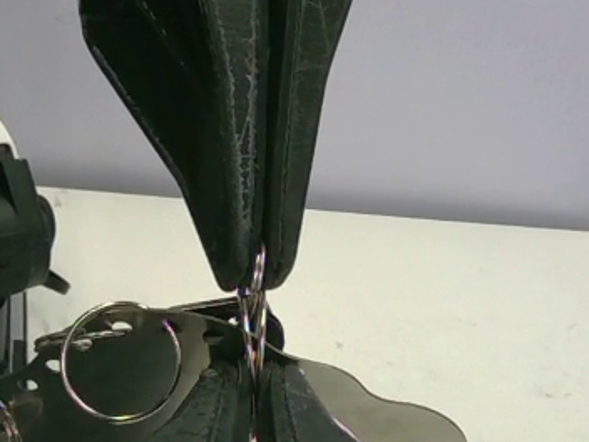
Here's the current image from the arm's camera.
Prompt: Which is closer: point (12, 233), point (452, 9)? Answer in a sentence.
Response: The closer one is point (12, 233).

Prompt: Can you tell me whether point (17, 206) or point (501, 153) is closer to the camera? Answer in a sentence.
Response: The nearer one is point (17, 206).

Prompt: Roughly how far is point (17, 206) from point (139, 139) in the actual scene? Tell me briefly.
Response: About 0.350 m, straight-line.

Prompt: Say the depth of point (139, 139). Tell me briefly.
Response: 0.725 m, roughly.

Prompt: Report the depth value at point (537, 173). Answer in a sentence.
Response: It's 0.902 m away.

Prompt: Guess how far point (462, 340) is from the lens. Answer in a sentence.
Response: The depth is 0.644 m.

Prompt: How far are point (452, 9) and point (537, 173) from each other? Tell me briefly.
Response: Estimated: 0.256 m.

